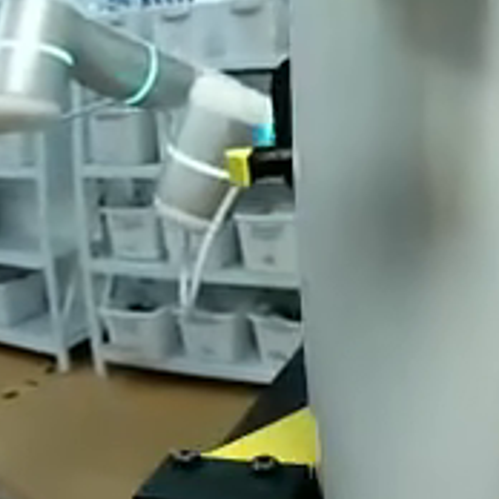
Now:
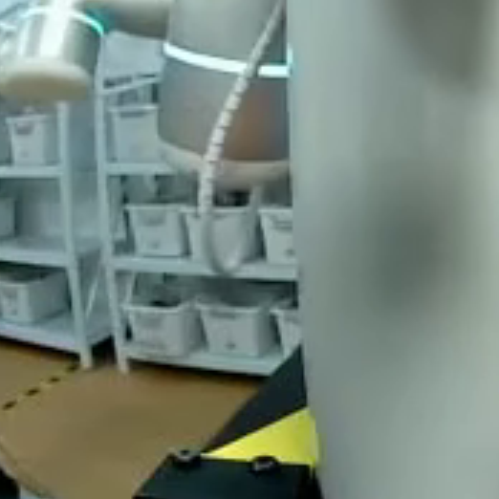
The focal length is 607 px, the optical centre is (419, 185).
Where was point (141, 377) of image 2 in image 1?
[119, 380]
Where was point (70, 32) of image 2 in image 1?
[36, 66]
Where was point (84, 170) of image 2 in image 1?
[61, 172]
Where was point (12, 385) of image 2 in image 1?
out of view
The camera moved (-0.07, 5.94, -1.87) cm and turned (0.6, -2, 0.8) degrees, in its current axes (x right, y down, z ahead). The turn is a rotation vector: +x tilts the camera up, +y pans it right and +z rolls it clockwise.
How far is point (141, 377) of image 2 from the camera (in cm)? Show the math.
Same point in image 1: (119, 380)
Lens distortion: too large to triangulate
Depth ≈ 243.5 cm
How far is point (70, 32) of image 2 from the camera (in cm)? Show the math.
Same point in image 1: (36, 66)
Lens distortion: too large to triangulate
Depth ≈ 66.0 cm
